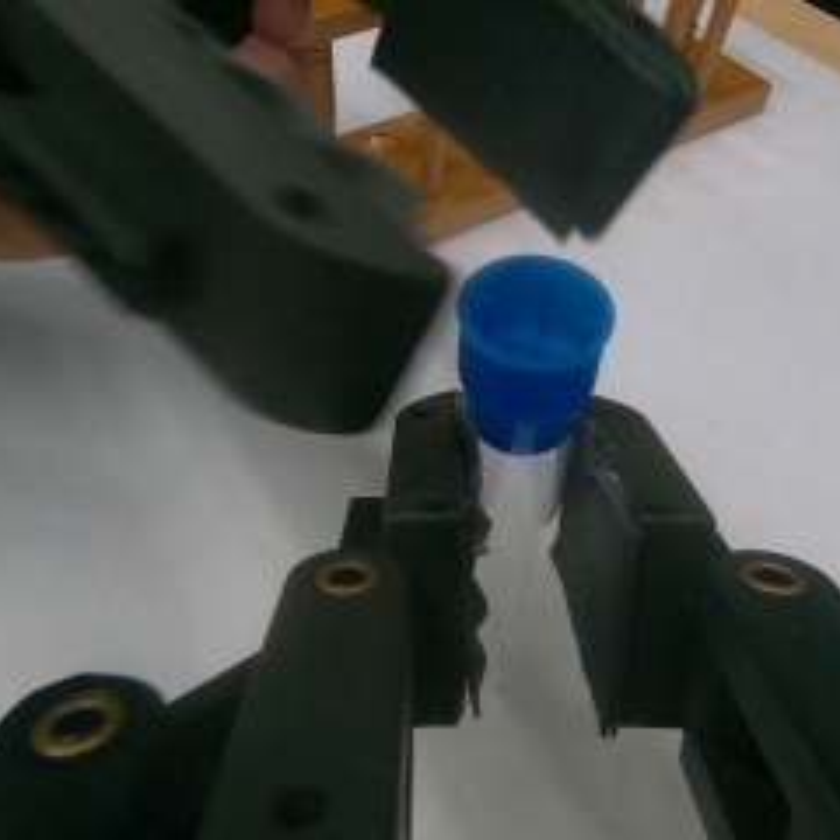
How far does the camera sit from the blue cap? I need it in centimetres. No need to be exact. 7 centimeters.
